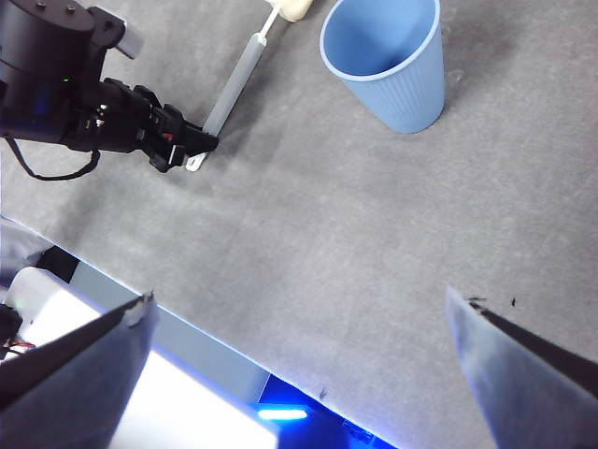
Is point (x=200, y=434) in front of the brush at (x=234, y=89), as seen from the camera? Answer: yes
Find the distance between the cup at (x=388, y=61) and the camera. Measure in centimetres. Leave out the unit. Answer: 36.2
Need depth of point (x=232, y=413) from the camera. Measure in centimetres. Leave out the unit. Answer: 37.5
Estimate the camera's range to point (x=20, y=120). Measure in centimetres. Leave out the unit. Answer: 31.7
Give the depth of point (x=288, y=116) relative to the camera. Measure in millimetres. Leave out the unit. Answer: 436
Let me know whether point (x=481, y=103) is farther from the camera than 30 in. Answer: no
